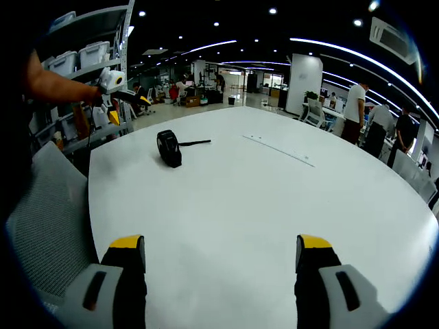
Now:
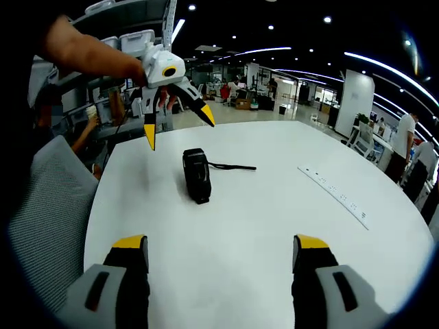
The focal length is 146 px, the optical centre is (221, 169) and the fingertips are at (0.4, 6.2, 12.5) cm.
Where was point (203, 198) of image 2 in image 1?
[177, 162]
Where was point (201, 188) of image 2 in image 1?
[174, 155]
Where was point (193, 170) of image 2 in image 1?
[167, 142]
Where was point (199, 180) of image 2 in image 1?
[172, 149]
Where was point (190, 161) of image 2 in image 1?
[164, 138]
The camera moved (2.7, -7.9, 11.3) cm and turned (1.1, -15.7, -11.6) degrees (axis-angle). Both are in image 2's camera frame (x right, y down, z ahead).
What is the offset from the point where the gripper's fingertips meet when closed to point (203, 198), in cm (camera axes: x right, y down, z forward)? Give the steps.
Match in image 1: (177, 162)
Lens distortion: small
Corrected for the turn = (177, 162) rotated by (-1.1, 15.7, 11.6) degrees = (220, 161)
Shift in y = 161 - 198 = -37 px
Pixels from centre = 161 - 169 = -8 px
Depth = (focal length * move down - pixels from centre * move ahead) / shift = (146 * (-7.9) - (-8) * 11.3) / (-37) = (-1153.4 - (-90.4)) / (-37) = -1063 / (-37) = 28.7 cm
Right of the camera ~ -3.5 cm
Down from the camera ~ 5.9 cm
From the fingertips = (right, down, depth) - fingertips = (-3.5, 5.9, 28.7) - (0.4, 6.2, 12.5) = (-3.9, -0.3, 16.2) cm
Between the fingers? no
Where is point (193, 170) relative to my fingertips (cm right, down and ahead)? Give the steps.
Match in image 1: (167, 142)
Lens distortion: too large to triangulate
Depth by eye ~ 26.3 cm
Right of the camera = (x - centre x) * depth / focal length = (193 - 221) * 26.3 / 146 = -5.0 cm
Down from the camera = (y - centre y) * depth / focal length = (170 - 169) * 26.3 / 146 = 0.2 cm
From the fingertips = (right, down, depth) - fingertips = (-5.0, 0.2, 26.3) - (0.4, 6.2, 12.5) = (-5.4, -6.0, 13.8) cm
Between the fingers? no
